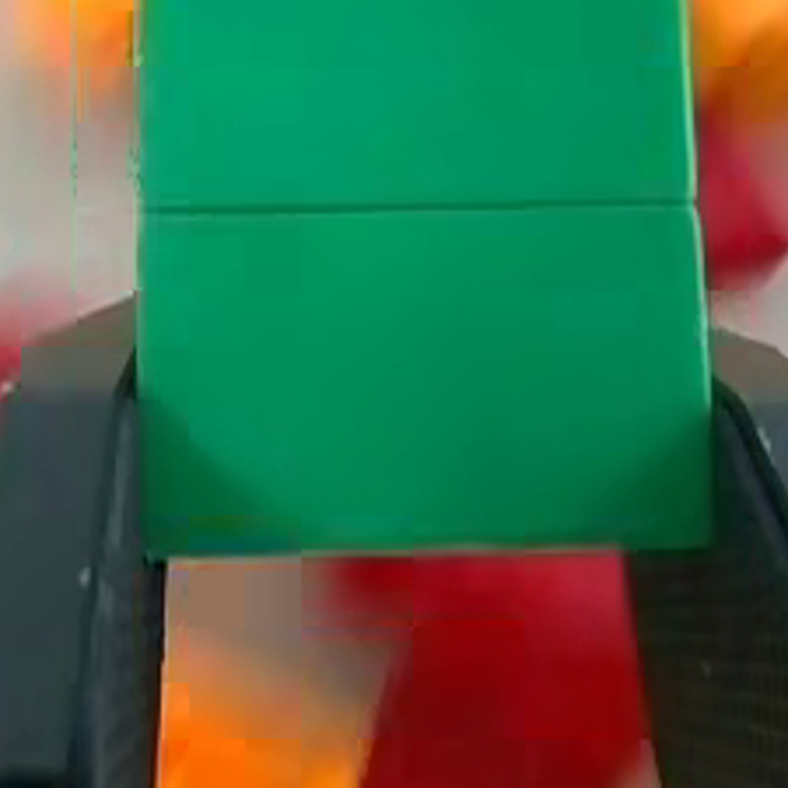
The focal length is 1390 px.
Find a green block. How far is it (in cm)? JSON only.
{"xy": [425, 218], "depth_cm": 8.1}
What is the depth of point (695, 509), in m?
0.077
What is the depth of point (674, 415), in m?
0.078
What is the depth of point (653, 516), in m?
0.077
